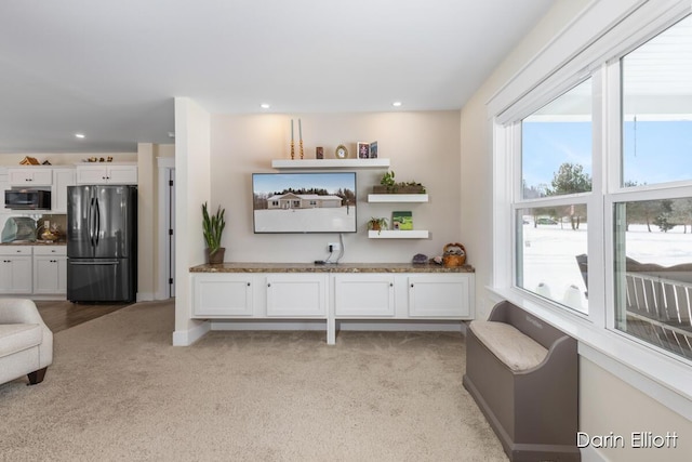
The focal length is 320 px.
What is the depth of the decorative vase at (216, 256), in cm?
348.6
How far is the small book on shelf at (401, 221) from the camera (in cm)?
351.4
